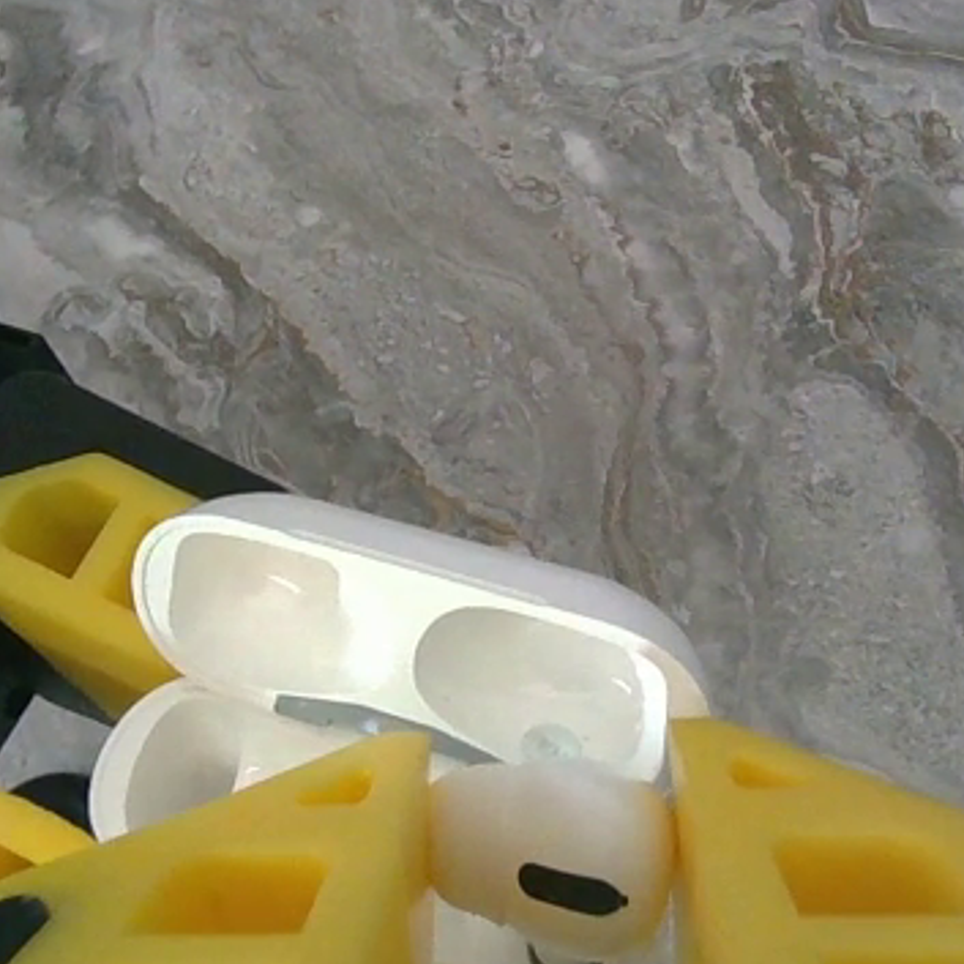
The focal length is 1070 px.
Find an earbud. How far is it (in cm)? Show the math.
Location: (555, 853)
Edges: (551, 763), (551, 954)
Size in pixels = 954 - 763 = 191 px
Actual size ≈ 1.5 cm
Depth = focal length × actual size / size in pixels = 1070 × 1.5 / 191 = 8.4 cm
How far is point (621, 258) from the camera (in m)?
0.40
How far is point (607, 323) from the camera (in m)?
0.39
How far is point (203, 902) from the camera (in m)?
0.07
